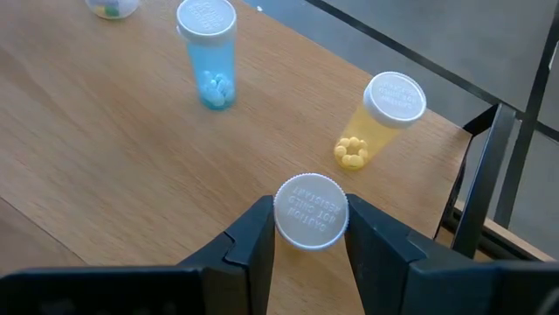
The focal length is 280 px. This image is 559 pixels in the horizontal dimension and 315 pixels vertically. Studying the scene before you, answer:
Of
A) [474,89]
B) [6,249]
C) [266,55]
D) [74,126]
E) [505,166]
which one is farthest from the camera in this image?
[474,89]

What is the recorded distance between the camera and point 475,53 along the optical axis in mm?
1670

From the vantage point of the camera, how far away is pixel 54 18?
0.623 ft

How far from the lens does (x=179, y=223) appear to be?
0.486 feet

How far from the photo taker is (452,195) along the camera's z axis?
0.18 meters

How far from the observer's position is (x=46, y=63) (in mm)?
176

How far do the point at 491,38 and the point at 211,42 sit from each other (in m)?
2.20

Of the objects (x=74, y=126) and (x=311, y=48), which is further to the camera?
(x=311, y=48)

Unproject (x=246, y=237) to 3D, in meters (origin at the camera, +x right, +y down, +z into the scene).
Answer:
(-0.010, 0.020, 0.071)

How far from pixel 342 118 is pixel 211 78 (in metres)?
0.09

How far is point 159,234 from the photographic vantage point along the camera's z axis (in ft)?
0.47

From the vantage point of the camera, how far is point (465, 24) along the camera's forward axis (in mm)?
1768

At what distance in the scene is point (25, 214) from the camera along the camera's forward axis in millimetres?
140

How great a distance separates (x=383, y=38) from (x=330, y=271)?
5.651 feet

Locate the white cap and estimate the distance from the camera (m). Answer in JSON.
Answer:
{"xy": [286, 215], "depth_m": 0.096}

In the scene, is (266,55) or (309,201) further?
(266,55)

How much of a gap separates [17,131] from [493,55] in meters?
2.16

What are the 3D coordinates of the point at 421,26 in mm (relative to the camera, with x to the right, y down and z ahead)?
(823, -793, 1700)
